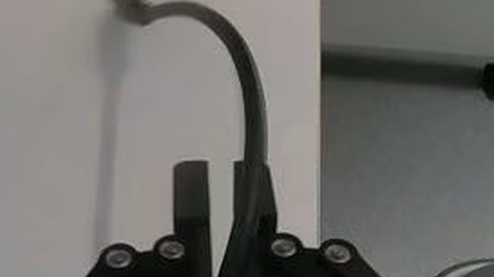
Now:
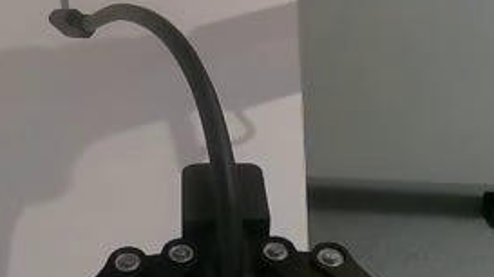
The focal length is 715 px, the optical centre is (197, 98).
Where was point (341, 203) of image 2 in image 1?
[341, 70]
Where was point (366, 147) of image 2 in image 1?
[371, 14]
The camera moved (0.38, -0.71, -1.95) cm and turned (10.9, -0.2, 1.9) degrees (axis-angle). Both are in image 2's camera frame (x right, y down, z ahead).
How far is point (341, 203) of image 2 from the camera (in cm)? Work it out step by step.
Match in image 1: (341, 70)
Lens distortion: small
With the camera's turn undone = (341, 70) rotated by (-10.9, 0.2, -1.9) degrees = (346, 202)
Parallax in x = 346 - 341 = 5 px, too small to triangulate
Estimated depth ≈ 124.6 cm
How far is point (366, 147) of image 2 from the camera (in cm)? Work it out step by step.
Match in image 1: (371, 14)
Lens distortion: small
With the camera's turn undone = (371, 14) rotated by (-10.9, 0.2, -1.9) degrees = (372, 145)
Parallax in x = 372 - 366 = 6 px, too small to triangulate
Estimated depth ≈ 114.2 cm
